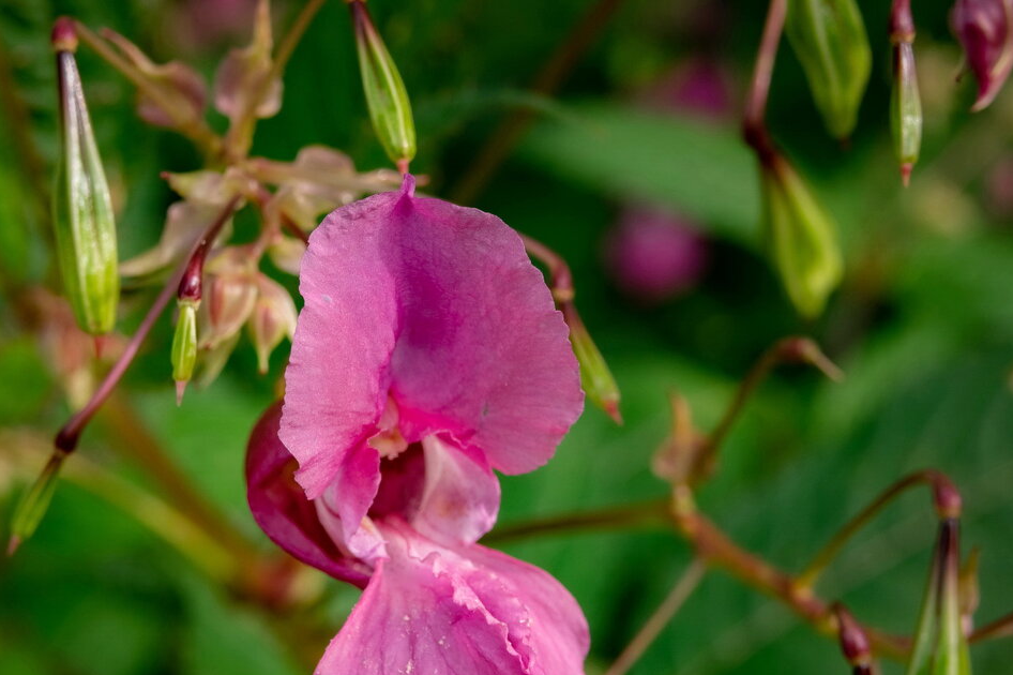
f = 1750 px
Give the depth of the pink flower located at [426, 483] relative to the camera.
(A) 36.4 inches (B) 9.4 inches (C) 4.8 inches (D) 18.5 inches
C
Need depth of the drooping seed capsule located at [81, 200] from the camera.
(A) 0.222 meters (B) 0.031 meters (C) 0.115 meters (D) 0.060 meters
C
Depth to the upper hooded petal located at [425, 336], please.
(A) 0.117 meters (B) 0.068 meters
A
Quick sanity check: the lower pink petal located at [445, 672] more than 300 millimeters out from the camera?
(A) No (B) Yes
A
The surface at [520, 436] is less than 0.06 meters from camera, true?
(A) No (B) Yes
A
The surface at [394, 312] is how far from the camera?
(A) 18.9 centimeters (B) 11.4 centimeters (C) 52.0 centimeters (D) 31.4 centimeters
B
